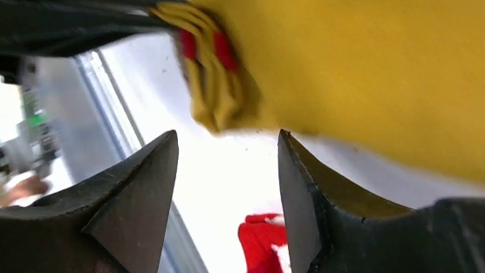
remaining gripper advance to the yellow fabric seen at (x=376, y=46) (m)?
0.010 m
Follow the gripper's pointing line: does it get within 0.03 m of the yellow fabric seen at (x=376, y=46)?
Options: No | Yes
No
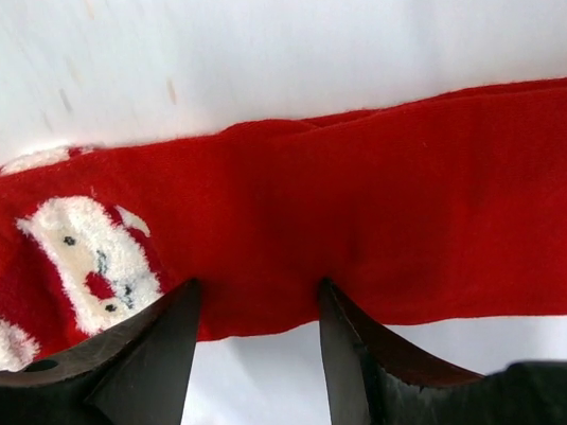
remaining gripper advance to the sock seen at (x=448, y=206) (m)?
0.007 m
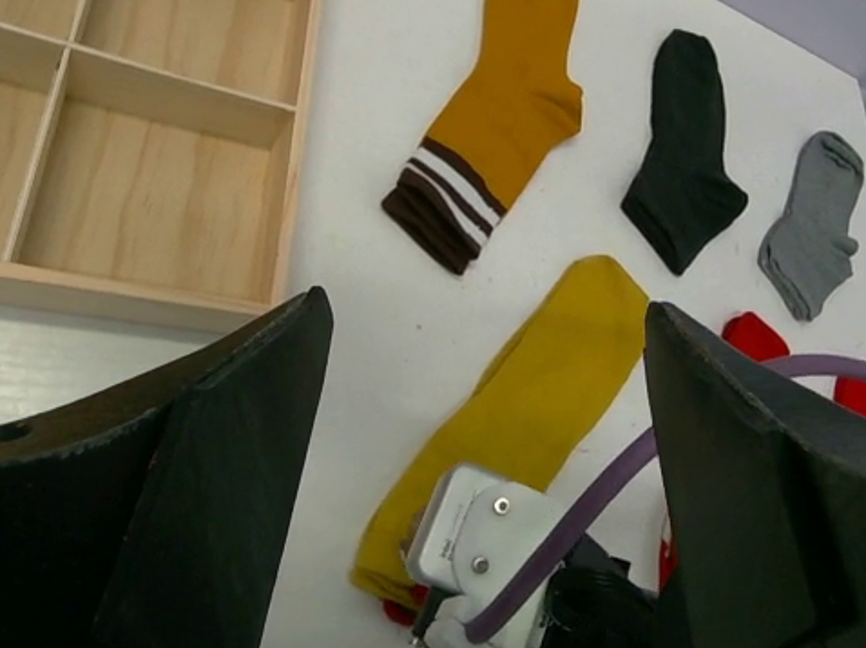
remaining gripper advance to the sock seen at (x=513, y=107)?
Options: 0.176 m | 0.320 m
0.320 m
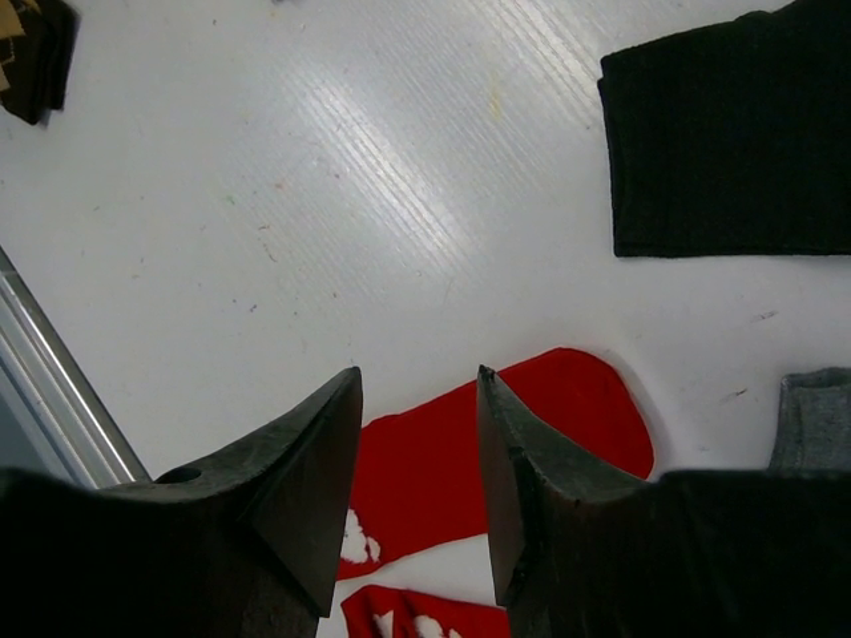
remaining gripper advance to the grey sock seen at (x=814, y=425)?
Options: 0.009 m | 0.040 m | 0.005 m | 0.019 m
0.019 m
